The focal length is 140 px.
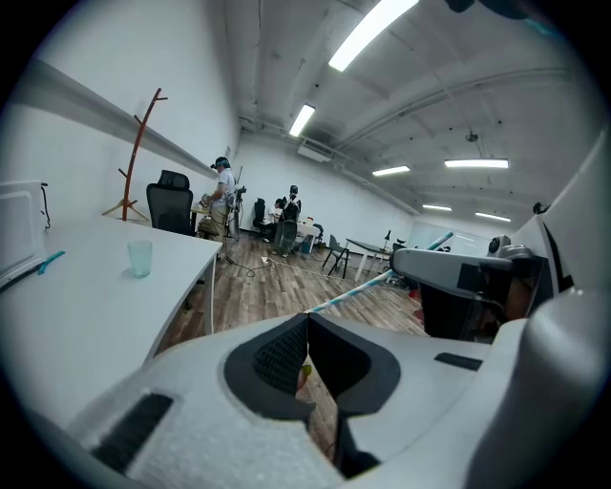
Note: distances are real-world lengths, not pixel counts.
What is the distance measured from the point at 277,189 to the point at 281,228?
1.769 metres

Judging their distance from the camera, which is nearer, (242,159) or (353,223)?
(242,159)

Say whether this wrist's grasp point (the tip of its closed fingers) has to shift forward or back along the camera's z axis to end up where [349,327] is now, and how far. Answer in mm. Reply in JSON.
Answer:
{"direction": "back", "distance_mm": 27}

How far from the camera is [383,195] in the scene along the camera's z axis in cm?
518.8

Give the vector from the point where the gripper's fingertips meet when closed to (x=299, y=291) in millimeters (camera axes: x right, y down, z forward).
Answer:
(-91, 620, 1820)

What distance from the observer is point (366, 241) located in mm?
5374

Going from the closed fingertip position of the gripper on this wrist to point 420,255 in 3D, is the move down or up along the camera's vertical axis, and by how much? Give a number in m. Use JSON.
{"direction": "up", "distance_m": 0.043}

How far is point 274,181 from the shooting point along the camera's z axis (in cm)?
411.0

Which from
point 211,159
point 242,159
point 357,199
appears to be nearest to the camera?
point 211,159

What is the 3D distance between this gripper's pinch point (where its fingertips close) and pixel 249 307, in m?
1.487

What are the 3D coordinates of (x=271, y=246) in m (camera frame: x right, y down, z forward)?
(-0.839, 0.094, 3.534)

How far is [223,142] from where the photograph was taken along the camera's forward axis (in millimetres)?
2528

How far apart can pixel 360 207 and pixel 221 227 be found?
4625mm

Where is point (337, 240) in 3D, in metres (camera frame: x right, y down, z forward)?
(1.148, -0.105, 5.061)

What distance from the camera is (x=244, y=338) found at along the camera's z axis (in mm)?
67

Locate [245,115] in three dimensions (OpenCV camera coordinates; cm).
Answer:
(-143.8, -310.6, 265.6)

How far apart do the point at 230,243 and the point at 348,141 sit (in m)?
3.883

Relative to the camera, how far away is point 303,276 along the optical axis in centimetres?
243.2

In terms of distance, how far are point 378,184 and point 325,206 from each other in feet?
7.178

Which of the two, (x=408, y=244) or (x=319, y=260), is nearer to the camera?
(x=319, y=260)

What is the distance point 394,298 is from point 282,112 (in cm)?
470.1

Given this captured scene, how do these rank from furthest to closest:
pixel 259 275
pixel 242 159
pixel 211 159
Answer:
pixel 242 159 > pixel 211 159 > pixel 259 275

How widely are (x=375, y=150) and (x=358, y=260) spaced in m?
3.459

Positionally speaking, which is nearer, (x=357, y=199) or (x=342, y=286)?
(x=342, y=286)

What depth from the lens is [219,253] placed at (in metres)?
2.043

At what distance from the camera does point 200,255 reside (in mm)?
543

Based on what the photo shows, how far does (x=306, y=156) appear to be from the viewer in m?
4.109
